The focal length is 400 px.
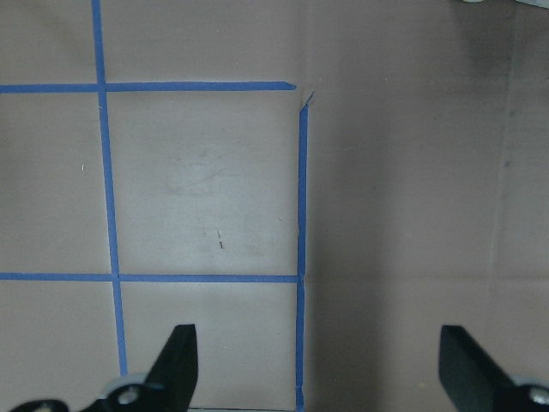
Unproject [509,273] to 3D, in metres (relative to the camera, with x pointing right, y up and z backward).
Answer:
(0.285, -0.085, -0.502)

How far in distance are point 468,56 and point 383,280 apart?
0.28 metres

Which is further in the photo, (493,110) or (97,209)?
(97,209)

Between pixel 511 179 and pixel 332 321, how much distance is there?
0.28 metres

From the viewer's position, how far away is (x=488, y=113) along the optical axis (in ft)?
1.52

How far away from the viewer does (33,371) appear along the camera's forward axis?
545 millimetres

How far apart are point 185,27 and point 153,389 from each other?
438 millimetres

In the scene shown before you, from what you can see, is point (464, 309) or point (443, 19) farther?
point (464, 309)

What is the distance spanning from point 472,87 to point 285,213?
261 millimetres

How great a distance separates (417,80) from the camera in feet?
1.51

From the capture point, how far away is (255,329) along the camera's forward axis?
52.4cm

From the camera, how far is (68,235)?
1.656ft

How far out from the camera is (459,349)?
0.390ft

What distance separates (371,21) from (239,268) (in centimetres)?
33.0

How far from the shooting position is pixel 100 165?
486 millimetres

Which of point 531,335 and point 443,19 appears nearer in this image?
point 443,19

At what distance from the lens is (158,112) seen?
0.47 meters

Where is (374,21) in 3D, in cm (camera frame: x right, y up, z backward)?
(10.4, 20.6, -44.8)

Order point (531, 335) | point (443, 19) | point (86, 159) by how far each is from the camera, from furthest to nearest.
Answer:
point (531, 335) > point (86, 159) > point (443, 19)

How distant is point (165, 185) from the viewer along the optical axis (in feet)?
1.61

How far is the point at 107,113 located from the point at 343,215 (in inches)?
12.09

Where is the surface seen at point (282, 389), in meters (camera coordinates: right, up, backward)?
(0.001, -0.248, -0.541)

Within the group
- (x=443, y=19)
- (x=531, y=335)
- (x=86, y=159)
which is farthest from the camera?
(x=531, y=335)
